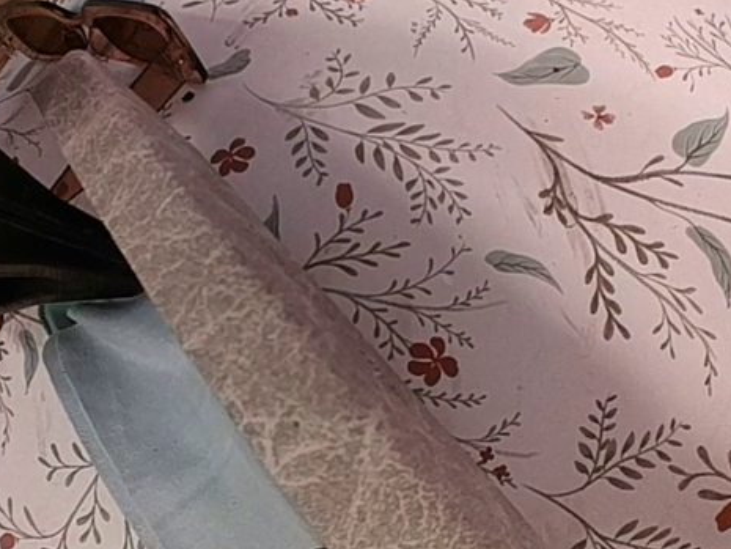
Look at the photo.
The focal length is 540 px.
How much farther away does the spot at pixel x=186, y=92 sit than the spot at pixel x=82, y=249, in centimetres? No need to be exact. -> about 8 centimetres
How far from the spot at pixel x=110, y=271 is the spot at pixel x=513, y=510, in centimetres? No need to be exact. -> about 13 centimetres
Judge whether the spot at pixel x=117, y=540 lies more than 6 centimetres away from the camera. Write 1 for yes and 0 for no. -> 1
